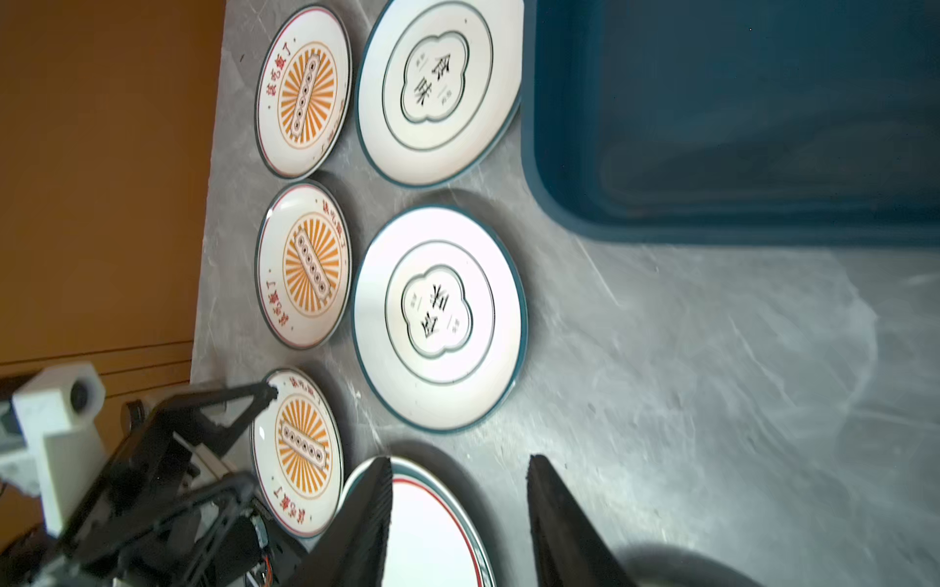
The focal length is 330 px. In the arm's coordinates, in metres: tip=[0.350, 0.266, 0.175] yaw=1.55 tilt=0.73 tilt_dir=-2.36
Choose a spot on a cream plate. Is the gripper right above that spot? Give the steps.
Cream plate: pixel (442, 64)
Spot straight below the gripper: (580, 364)
Offset right in the image ≈ -0.112 m
Offset up in the image ≈ 0.235 m
Image right, in the arm's axes = (cos(yaw), sin(yaw)) = (cos(1.55), sin(1.55)) = (0.021, 1.000)
Image up, in the arm's axes = (-sin(yaw), cos(yaw)) = (-1.000, 0.021)
Move = offset right · image right + offset up · image up = -0.112 · (0.021, 1.000) + 0.235 · (-1.000, 0.021) = (-0.237, -0.107) m
Target = tip + move = (0.350, 0.266) + (-0.237, -0.107) = (0.113, 0.159) m
Length of the move = √((-0.237)² + (-0.107)²) = 0.260 m
Lined up (within 0.02 m)? 0.260 ≥ 0.02, so no
